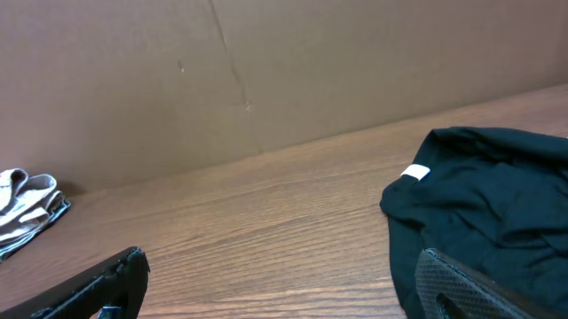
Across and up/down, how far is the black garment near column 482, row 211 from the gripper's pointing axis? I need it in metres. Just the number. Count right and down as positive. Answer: 0.203, 0.099
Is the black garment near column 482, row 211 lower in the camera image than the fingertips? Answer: no
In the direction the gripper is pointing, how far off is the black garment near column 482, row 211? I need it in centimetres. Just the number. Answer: 17.2
